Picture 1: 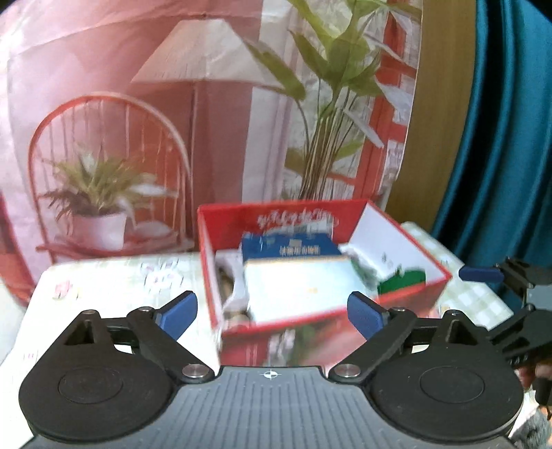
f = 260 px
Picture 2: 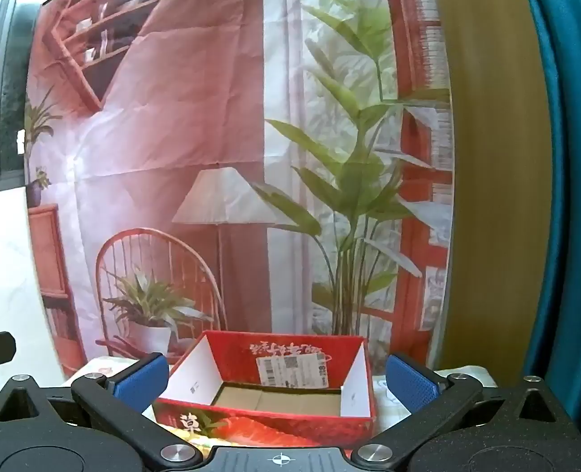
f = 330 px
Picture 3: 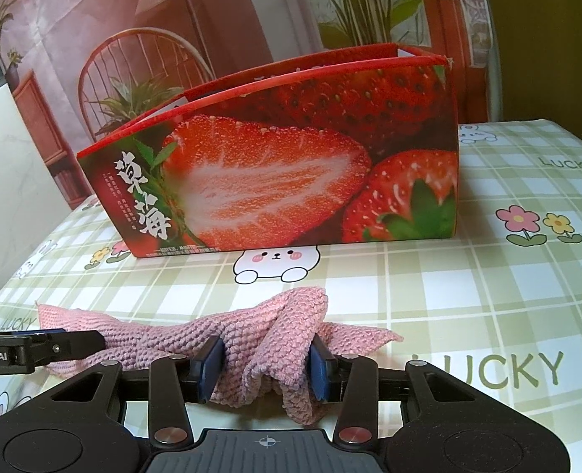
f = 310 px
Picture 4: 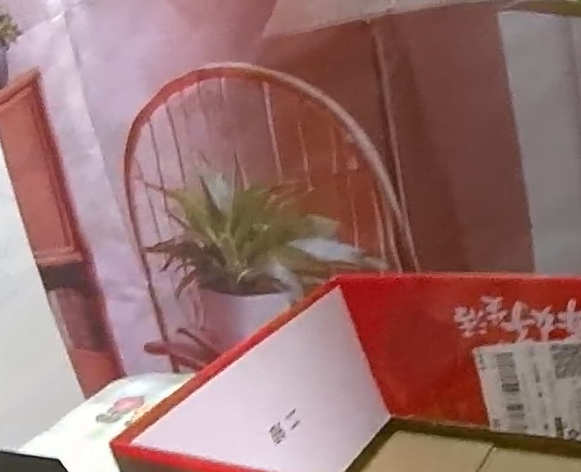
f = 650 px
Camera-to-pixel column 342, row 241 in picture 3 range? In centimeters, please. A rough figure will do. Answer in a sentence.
The distance between the lens and pixel column 342, row 241 in picture 3 is 24 cm.
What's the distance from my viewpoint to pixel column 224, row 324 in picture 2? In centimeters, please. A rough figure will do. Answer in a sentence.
The estimated depth of pixel column 224, row 324 in picture 2 from the camera is 77 cm.
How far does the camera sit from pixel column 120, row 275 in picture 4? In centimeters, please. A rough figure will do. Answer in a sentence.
Pixel column 120, row 275 in picture 4 appears at a camera distance of 92 cm.
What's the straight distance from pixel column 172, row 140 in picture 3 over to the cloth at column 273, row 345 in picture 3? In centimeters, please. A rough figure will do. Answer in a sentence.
The cloth at column 273, row 345 in picture 3 lies at a distance from pixel column 172, row 140 in picture 3 of about 17 cm.
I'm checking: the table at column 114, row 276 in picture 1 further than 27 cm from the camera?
Yes.
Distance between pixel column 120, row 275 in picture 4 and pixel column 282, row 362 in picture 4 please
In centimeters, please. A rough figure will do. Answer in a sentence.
A straight line from pixel column 120, row 275 in picture 4 to pixel column 282, row 362 in picture 4 would be 56 cm long.
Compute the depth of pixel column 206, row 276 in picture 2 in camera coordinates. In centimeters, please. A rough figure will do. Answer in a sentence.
From the lens, pixel column 206, row 276 in picture 2 is about 75 cm away.
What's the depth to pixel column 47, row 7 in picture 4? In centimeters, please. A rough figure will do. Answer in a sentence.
Seen from the camera, pixel column 47, row 7 in picture 4 lies at a depth of 85 cm.
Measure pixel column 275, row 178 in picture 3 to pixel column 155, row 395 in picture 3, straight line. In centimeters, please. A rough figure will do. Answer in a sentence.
The distance from pixel column 275, row 178 in picture 3 to pixel column 155, row 395 in picture 3 is 17 cm.
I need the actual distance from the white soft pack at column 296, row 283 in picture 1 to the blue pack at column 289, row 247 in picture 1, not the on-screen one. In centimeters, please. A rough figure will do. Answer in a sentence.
Measured point to point, the white soft pack at column 296, row 283 in picture 1 and the blue pack at column 289, row 247 in picture 1 are 6 cm apart.
